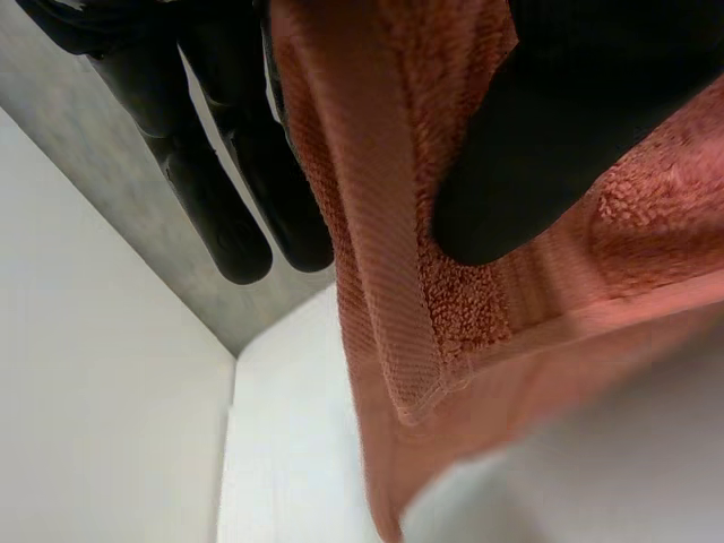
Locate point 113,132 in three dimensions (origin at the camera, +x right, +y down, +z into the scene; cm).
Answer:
(-36.6, -20.9, 64.6)

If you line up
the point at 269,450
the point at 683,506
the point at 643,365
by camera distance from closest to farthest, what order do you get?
the point at 683,506
the point at 643,365
the point at 269,450

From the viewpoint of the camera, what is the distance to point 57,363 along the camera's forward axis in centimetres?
40.8

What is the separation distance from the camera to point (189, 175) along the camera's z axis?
4.53 inches

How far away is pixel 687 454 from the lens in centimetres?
25.3

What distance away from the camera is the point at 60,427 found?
367 mm

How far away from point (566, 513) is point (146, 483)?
351 millimetres

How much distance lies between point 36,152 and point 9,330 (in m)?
0.364

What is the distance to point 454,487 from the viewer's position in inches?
12.63

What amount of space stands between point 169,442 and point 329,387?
17.9 cm

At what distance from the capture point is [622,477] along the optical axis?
0.865 feet

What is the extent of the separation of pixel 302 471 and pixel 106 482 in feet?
0.548

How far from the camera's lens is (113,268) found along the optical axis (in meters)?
0.604

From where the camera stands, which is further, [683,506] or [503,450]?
[503,450]

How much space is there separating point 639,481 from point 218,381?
0.534 metres

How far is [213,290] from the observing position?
0.731 m

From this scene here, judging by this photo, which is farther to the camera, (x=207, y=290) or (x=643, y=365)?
(x=207, y=290)

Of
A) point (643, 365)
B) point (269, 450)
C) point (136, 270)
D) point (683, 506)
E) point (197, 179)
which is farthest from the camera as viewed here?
point (136, 270)

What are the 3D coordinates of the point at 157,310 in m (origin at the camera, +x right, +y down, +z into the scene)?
(-0.293, 0.050, 0.632)

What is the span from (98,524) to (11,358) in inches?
6.15

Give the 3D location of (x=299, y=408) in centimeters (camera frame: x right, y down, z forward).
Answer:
(-7.3, 15.4, 51.1)

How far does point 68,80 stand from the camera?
617mm
